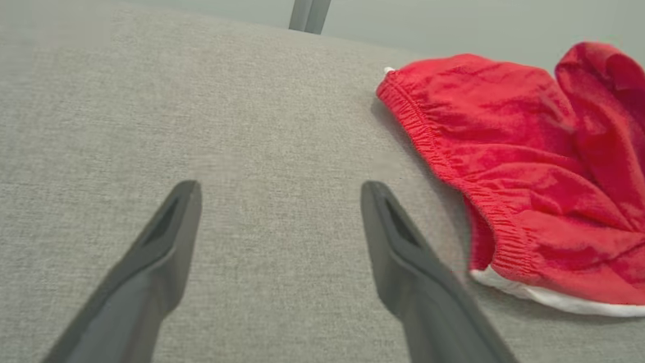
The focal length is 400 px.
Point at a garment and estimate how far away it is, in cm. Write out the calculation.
Position in the image: (558, 149)
Edges: (503, 62), (635, 315)
Size in the image = √((635 - 503)² + (315 - 62)²) = 285 px
Actual size ≈ 18.6 cm
Depth = focal length · actual size / size in the image = 400 · 18.6 / 285 = 26.1 cm
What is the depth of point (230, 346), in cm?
17.0
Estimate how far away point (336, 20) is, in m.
0.77
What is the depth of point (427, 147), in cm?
28.0
